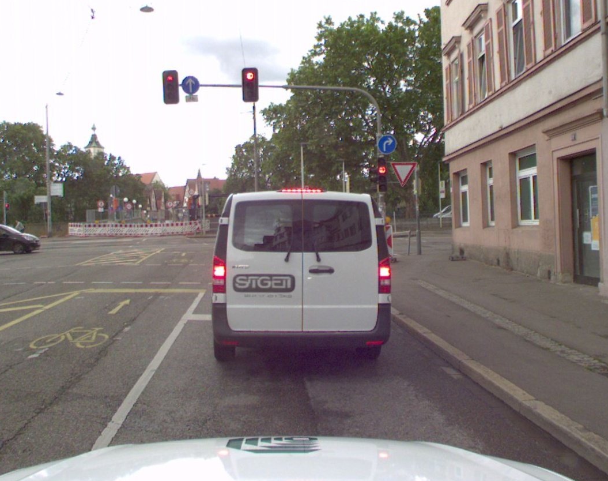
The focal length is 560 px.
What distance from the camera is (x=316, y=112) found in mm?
41287

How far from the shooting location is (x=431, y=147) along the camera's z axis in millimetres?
53088

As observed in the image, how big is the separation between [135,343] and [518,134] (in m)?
10.5

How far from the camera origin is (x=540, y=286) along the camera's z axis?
11.5 metres

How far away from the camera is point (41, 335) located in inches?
290

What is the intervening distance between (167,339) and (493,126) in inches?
446

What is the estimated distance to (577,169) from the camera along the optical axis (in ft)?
38.5

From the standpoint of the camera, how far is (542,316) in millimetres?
8635

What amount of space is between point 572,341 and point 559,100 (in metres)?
6.01

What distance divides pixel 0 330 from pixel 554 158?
10689 millimetres

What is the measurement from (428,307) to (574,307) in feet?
7.43

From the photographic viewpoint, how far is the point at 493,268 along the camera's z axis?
15029 millimetres

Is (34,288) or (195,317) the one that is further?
(34,288)

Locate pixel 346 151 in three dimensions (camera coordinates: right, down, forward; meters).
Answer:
(3.01, -6.71, 42.99)

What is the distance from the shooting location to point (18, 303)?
1020cm

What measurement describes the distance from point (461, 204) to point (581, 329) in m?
12.0

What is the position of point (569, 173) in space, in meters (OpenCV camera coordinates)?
(5.27, -1.34, 11.67)

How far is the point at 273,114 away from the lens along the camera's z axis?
150 ft

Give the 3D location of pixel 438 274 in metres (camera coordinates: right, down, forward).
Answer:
(3.24, 0.83, 14.09)

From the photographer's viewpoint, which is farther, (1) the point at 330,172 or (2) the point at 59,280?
(1) the point at 330,172

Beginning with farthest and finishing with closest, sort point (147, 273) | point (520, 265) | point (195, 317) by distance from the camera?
point (147, 273) > point (520, 265) > point (195, 317)

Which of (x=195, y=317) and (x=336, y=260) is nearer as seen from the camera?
(x=336, y=260)

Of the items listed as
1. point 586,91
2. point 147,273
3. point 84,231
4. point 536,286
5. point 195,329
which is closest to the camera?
point 195,329
